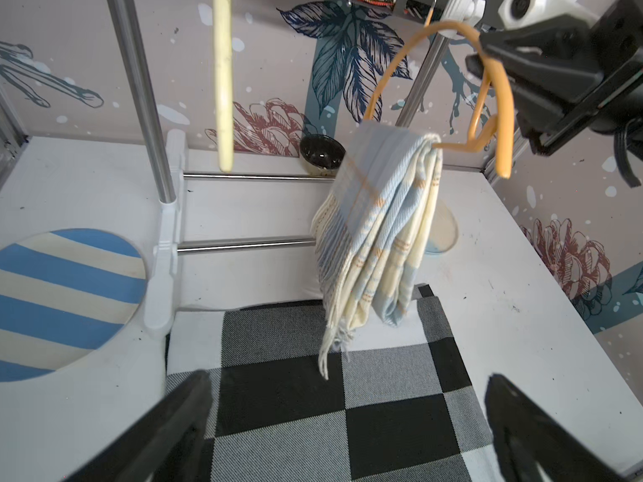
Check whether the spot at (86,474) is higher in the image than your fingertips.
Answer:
No.
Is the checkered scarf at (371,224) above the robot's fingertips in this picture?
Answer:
Yes.
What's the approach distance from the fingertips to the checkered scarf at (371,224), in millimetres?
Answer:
180 mm.
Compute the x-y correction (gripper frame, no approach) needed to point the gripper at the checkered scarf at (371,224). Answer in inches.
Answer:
0.8 in right, 1.3 in down.
